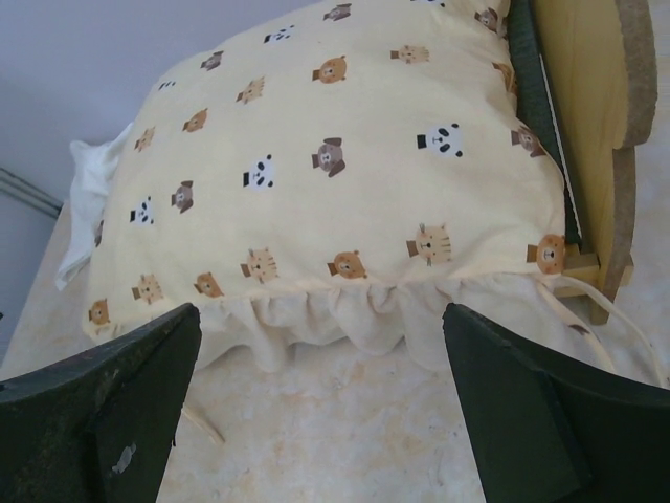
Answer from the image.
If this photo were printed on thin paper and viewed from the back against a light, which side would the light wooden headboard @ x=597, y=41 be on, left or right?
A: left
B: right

A: left

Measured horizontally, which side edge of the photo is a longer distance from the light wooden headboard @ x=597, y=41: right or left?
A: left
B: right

A: left

